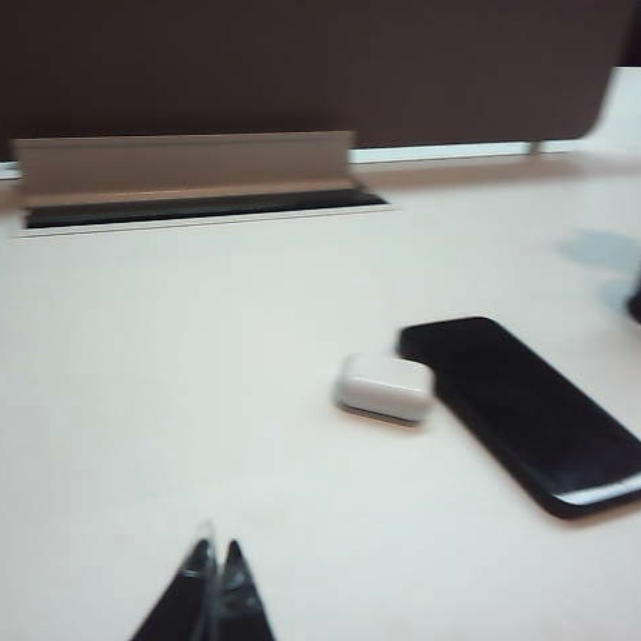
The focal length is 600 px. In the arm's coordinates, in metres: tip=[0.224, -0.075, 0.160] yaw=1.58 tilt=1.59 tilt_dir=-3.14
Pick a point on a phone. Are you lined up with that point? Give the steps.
Phone: at (566, 450)
Going straight down, the gripper lands: below the picture
Error right in the picture: about 0.167 m
Error up in the picture: about 0.189 m
Picture right, in the arm's axes = (cos(yaw), sin(yaw)) = (cos(1.58), sin(1.58)) = (-0.009, 1.000)
Picture up, in the arm's axes = (-sin(yaw), cos(yaw)) = (-1.000, -0.009)
Move = error right * picture right + error up * picture up = 0.167 * (-0.009, 1.000) + 0.189 * (-1.000, -0.009) = (-0.191, 0.165) m
Goal = tip + move = (0.224, -0.075) + (-0.191, 0.165) = (0.033, 0.090) m
Distance to move = sqrt((-0.191)^2 + 0.165^2) = 0.252 m
Lined up (within 0.02 m)? 0.252 >= 0.02, so no
